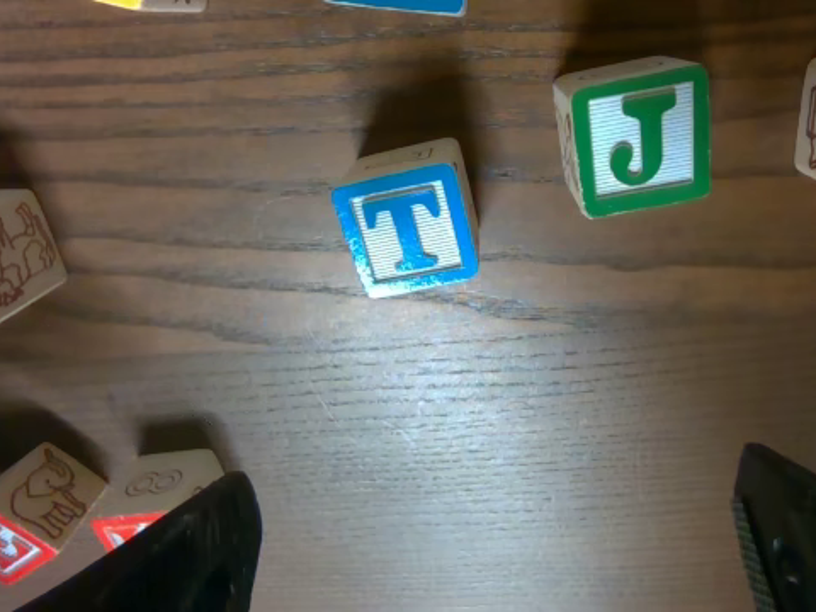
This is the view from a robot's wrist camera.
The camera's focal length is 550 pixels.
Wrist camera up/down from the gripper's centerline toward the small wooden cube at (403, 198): Up.
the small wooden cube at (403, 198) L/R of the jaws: Left.
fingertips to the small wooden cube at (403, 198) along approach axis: 5.6 cm.
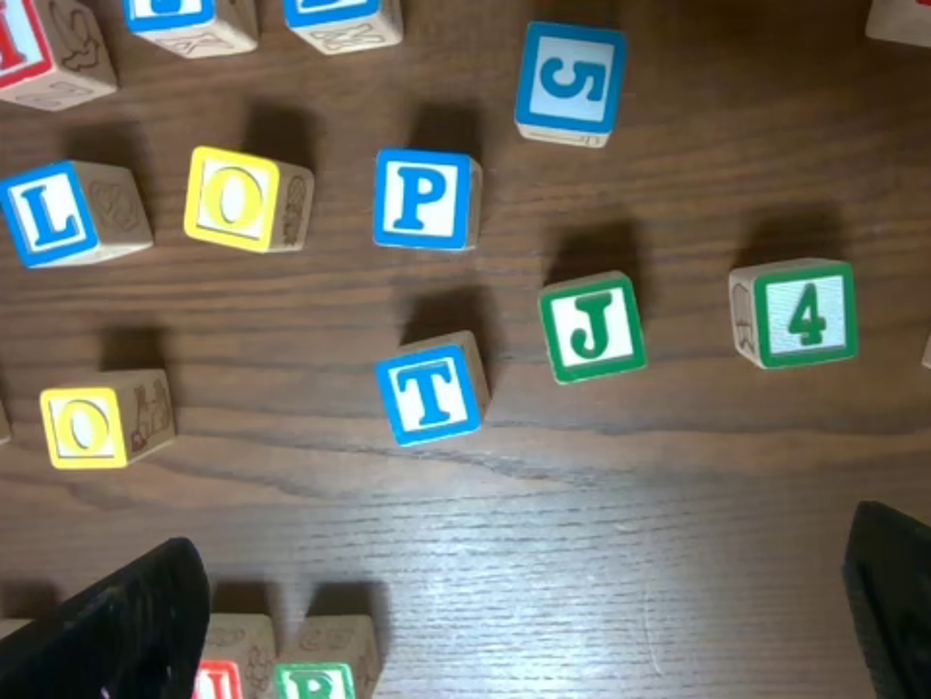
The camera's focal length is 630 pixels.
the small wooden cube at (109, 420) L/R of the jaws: Left.
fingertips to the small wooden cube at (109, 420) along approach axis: 11.8 cm.
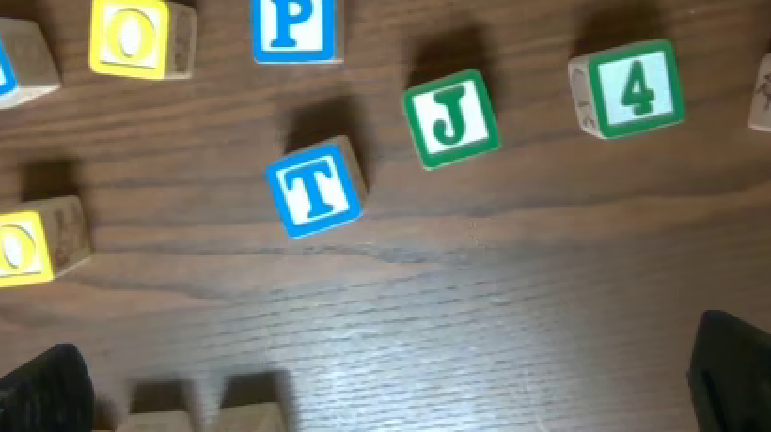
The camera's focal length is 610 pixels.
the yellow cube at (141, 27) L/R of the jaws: Left.
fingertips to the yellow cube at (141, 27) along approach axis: 15.6 cm.
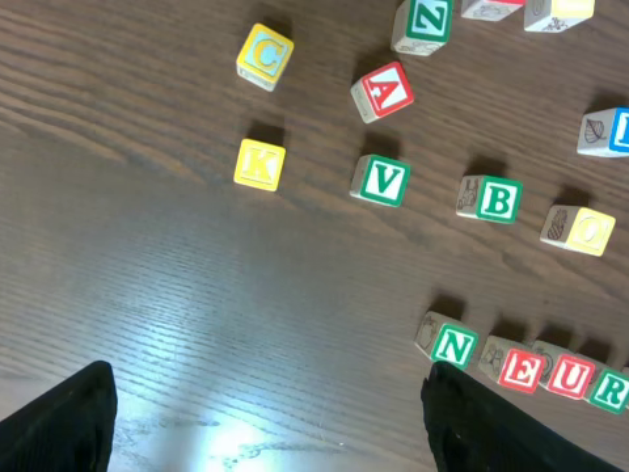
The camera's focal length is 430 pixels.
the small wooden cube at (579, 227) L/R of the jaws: Right.
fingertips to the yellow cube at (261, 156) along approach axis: 21.1 cm.
